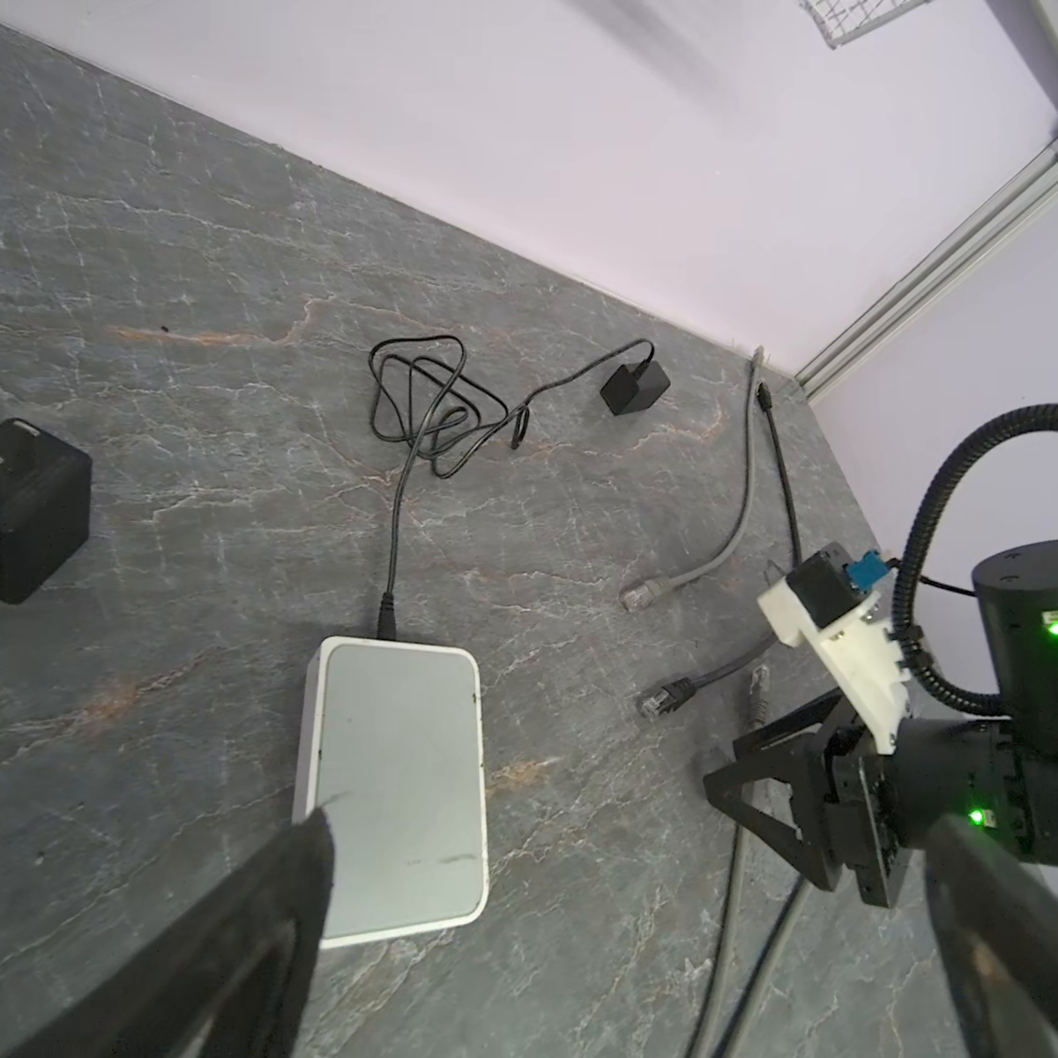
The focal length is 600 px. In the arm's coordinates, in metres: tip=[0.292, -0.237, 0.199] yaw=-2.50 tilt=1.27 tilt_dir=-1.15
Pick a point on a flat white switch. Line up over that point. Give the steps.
Flat white switch: pixel (397, 778)
Spot straight below the gripper: (287, 993)
Error right in the image ~ 0.014 m
Error up in the image ~ 0.063 m
Image right, in the arm's axes = (cos(yaw), sin(yaw)) = (cos(-2.50), sin(-2.50)) = (-0.801, -0.598)
Image up, in the arm's axes = (-sin(yaw), cos(yaw)) = (0.598, -0.801)
Move = error right * image right + error up * image up = 0.014 * (-0.801, -0.598) + 0.063 * (0.598, -0.801) = (0.026, -0.059) m
Target = tip + move = (0.292, -0.237) + (0.026, -0.059) = (0.318, -0.296) m
Length of the move = sqrt(0.026**2 + (-0.059)**2) = 0.064 m
Lined up already (within 0.02 m)? 0.064 >= 0.02, so no
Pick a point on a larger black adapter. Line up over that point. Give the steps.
Larger black adapter: pixel (3, 518)
Spot straight below the gripper: (287, 993)
Error right in the image ~ -0.129 m
Error up in the image ~ 0.098 m
Image right, in the arm's axes = (cos(yaw), sin(yaw)) = (cos(-2.50), sin(-2.50)) = (-0.801, -0.598)
Image up, in the arm's axes = (-sin(yaw), cos(yaw)) = (0.598, -0.801)
Move = error right * image right + error up * image up = -0.129 * (-0.801, -0.598) + 0.098 * (0.598, -0.801) = (0.162, -0.001) m
Target = tip + move = (0.292, -0.237) + (0.162, -0.001) = (0.454, -0.238) m
Length of the move = sqrt(0.162**2 + (-0.001)**2) = 0.162 m
Lined up already (within 0.02 m)? 0.162 >= 0.02, so no
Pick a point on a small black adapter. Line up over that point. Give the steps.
Small black adapter: pixel (635, 389)
Spot straight below the gripper: (287, 993)
Error right in the image ~ 0.128 m
Error up in the image ~ 0.367 m
Image right, in the arm's axes = (cos(yaw), sin(yaw)) = (cos(-2.50), sin(-2.50)) = (-0.801, -0.598)
Image up, in the arm's axes = (-sin(yaw), cos(yaw)) = (0.598, -0.801)
Move = error right * image right + error up * image up = 0.128 * (-0.801, -0.598) + 0.367 * (0.598, -0.801) = (0.117, -0.371) m
Target = tip + move = (0.292, -0.237) + (0.117, -0.371) = (0.409, -0.608) m
Length of the move = sqrt(0.117**2 + (-0.371)**2) = 0.389 m
Lined up already (within 0.02 m)? 0.389 >= 0.02, so no
